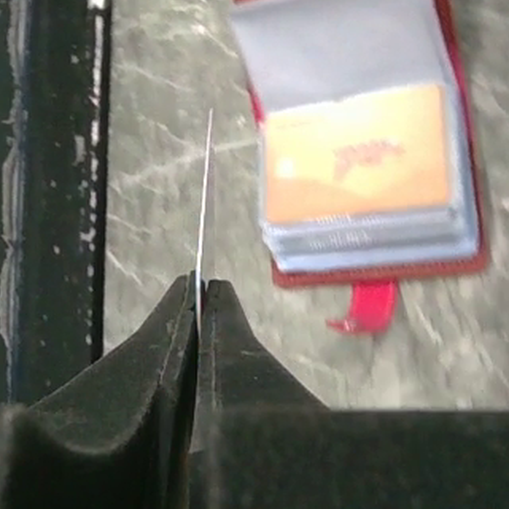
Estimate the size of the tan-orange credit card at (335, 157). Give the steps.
True size ≈ 8.6 cm
Endpoints: (264, 167), (447, 143)
Apparent size = √((447 − 264)² + (167 − 143)²) = 185 px
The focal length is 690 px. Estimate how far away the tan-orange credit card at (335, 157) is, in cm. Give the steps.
Depth = focal length × true size / apparent size = 690 × 8.6 / 185 = 32.1 cm
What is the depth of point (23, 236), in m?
0.442
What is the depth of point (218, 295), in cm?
13.2
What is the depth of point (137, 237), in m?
0.398
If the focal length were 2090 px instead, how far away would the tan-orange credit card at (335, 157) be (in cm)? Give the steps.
Depth = focal length × true size / apparent size = 2090 × 8.6 / 185 = 97.2 cm
